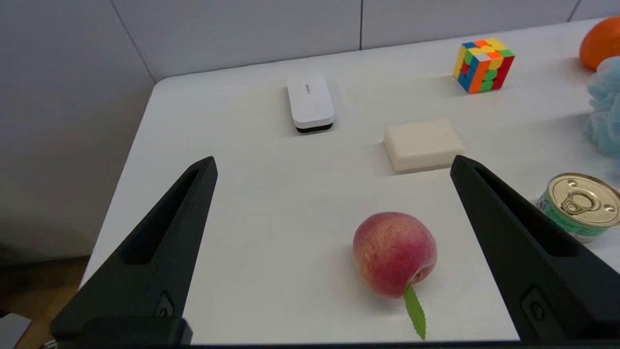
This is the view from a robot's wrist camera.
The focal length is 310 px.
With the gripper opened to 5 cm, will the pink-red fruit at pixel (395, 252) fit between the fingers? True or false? false
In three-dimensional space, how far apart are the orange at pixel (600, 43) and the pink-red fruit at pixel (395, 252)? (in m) about 0.484 m
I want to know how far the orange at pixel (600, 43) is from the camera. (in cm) about 45.7 cm
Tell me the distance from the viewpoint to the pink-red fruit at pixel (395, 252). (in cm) about 25.5 cm
